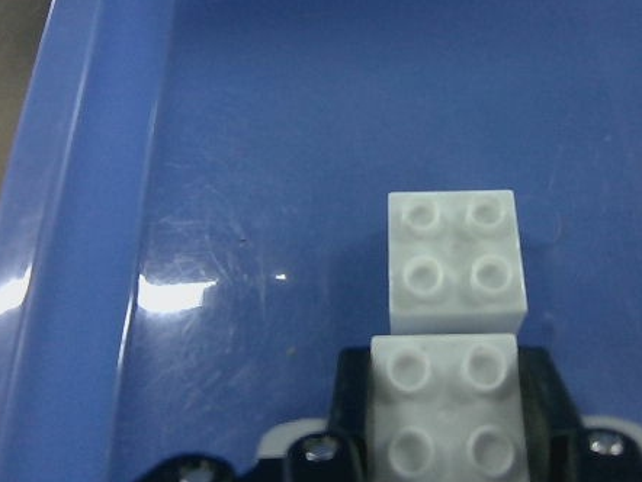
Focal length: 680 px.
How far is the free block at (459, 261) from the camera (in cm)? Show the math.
Physical size ≈ 3.2 cm
Opposite edges: (388, 263), (521, 261)
Size in pixels = sqrt((521 - 388)^2 + (263 - 261)^2) = 133 px
Depth = focal length * physical size / size in pixels = 680 * 3.2 / 133 = 16.4 cm
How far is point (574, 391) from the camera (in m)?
0.17
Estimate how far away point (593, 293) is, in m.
0.18
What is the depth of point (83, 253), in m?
0.17
